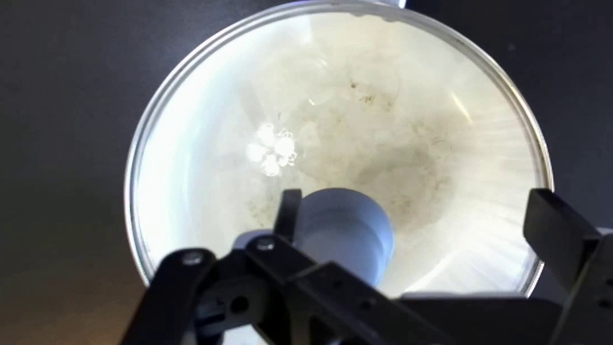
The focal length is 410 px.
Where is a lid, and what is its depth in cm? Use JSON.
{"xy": [337, 94], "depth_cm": 31.3}
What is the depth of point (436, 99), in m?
0.301
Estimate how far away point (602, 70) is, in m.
0.306
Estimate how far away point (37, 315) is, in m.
0.377
